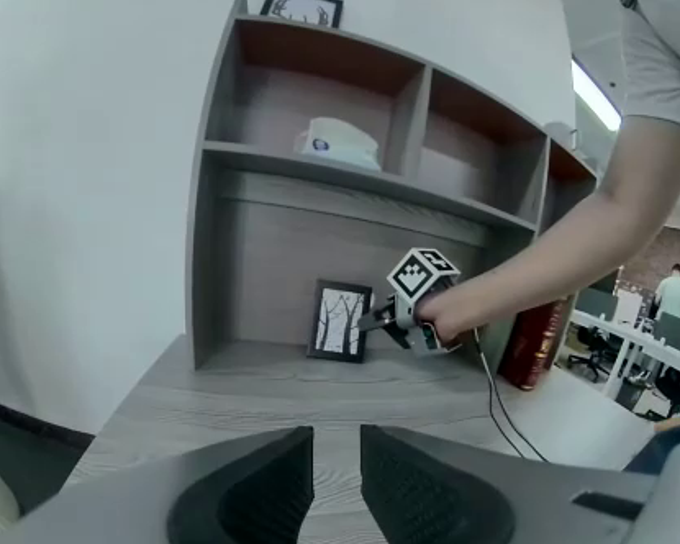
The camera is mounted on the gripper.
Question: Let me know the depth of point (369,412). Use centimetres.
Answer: 32.2 centimetres

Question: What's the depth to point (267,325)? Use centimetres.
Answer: 49.0 centimetres

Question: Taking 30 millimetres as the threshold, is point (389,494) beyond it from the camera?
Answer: yep

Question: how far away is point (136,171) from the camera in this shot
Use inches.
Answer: 15.3 inches

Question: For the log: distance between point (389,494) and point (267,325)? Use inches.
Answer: 17.8 inches

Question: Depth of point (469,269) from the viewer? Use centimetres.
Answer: 57.3 centimetres

